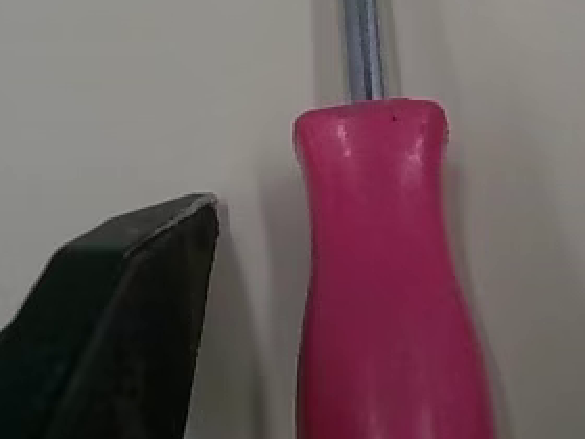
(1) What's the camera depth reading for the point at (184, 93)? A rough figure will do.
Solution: 118 mm
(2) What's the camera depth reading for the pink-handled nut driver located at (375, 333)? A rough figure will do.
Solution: 88 mm
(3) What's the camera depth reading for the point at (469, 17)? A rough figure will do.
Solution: 117 mm
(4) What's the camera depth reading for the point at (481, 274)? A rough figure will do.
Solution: 105 mm
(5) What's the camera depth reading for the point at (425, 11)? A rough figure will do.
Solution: 118 mm
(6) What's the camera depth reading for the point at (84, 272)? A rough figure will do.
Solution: 76 mm
